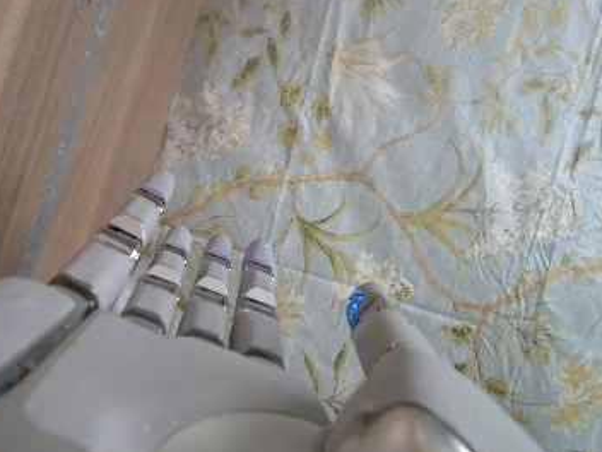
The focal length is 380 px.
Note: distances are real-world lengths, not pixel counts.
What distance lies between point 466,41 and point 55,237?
20.47 inches

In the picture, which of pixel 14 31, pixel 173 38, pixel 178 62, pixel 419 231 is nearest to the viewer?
pixel 14 31

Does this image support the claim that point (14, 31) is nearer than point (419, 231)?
Yes

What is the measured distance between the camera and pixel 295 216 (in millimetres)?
506

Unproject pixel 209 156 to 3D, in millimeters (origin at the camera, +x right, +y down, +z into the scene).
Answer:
(-124, -85, 495)

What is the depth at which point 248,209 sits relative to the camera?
49.6 centimetres

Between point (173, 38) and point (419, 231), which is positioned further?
point (419, 231)

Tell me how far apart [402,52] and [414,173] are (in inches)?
5.59

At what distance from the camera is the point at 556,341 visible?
57.1cm

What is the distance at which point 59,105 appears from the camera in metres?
0.209

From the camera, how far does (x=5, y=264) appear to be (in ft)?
0.621

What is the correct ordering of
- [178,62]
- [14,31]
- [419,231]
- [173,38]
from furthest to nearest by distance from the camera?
1. [419,231]
2. [178,62]
3. [173,38]
4. [14,31]

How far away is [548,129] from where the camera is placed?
556mm

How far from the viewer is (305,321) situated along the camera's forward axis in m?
0.509

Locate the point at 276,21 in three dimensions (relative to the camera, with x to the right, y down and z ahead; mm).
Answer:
(-38, -247, 517)

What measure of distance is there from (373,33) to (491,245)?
0.965 ft

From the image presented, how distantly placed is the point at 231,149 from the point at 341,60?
0.174 m

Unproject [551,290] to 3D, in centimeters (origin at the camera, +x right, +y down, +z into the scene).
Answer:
(31.9, 8.0, 56.6)

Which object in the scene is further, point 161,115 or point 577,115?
point 577,115

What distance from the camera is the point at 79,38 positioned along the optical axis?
0.710 ft

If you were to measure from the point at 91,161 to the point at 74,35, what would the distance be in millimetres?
92

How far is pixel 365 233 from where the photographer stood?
1.710ft

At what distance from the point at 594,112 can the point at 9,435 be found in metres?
0.681
